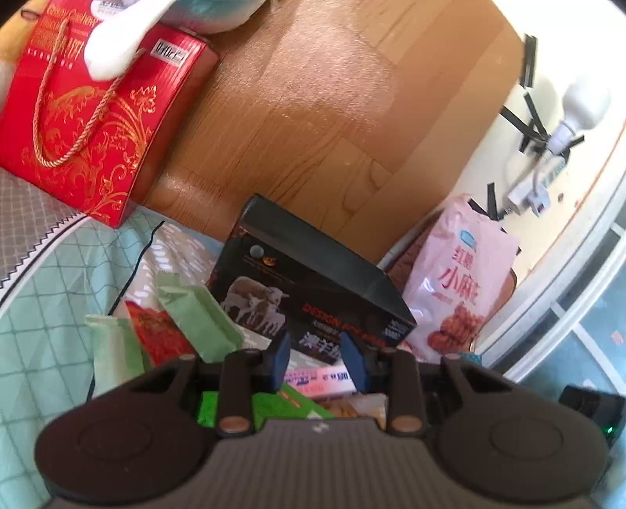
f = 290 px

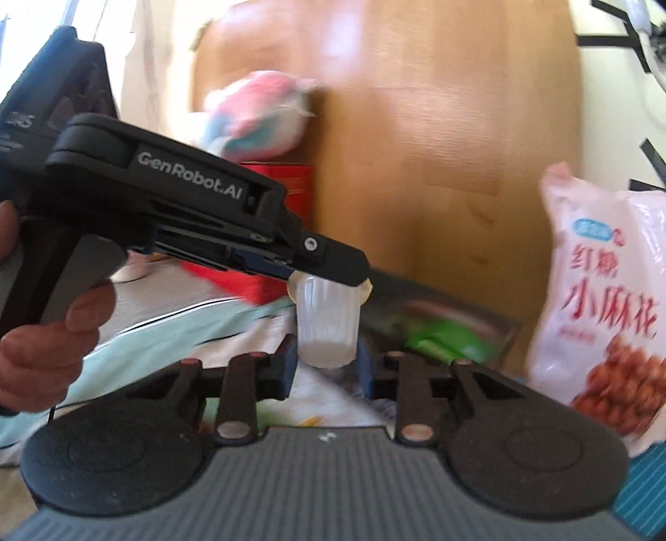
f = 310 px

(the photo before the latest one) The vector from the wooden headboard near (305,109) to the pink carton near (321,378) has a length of 29cm.
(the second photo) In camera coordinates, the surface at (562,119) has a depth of 22cm.
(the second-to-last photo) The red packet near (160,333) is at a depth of 15cm.
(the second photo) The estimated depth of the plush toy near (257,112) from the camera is 34cm.
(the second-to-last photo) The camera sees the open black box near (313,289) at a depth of 25cm.
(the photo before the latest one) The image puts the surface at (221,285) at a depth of 24cm.
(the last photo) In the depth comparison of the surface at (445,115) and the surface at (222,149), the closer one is the surface at (445,115).
